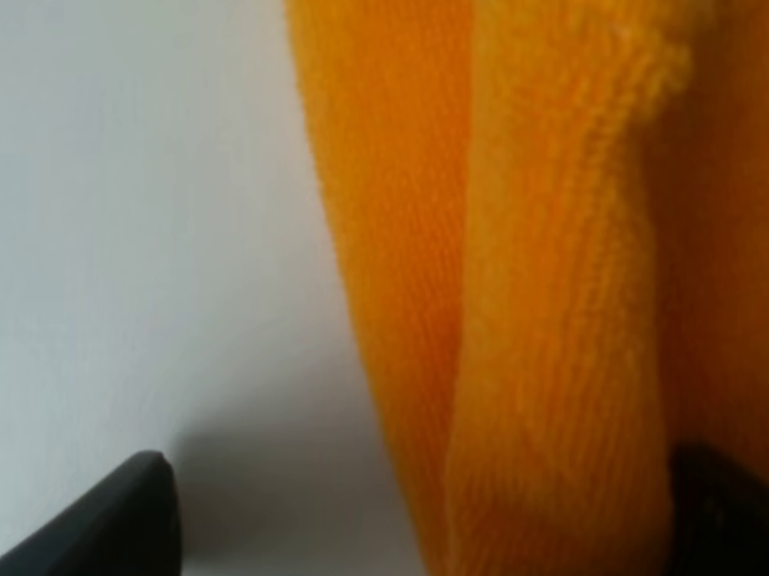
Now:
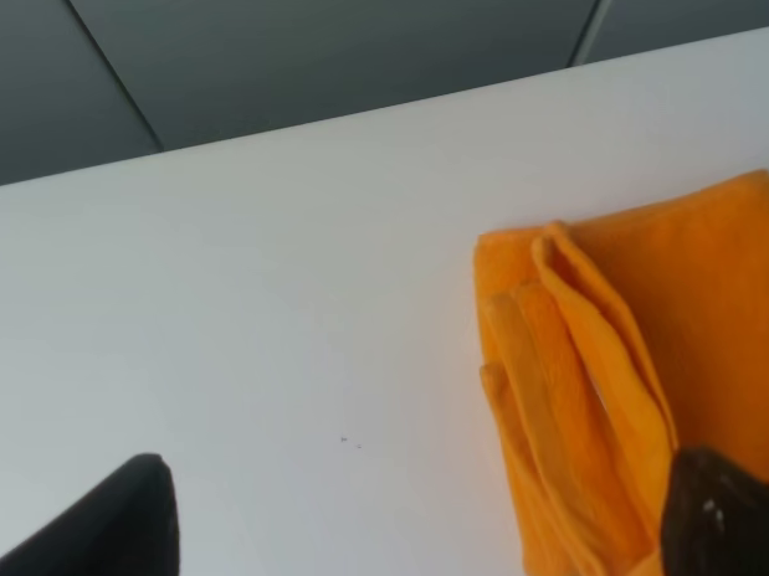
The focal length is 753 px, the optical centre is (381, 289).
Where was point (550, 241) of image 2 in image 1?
out of view
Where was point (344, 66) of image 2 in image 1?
out of view
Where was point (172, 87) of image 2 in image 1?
out of view
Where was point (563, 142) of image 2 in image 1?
out of view
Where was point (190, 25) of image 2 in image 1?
out of view
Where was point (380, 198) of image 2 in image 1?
out of view
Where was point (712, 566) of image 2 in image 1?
on the gripper
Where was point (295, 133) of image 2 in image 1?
out of view
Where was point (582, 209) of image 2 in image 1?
out of view
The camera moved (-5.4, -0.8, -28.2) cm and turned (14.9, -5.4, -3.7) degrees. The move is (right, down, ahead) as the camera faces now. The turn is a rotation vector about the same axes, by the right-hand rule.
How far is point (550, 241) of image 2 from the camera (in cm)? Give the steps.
In image 1: out of view, so can't triangulate
Estimated depth ~ 37.4 cm
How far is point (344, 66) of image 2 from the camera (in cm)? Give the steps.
In image 1: out of view, so can't triangulate
Estimated depth ~ 56.8 cm
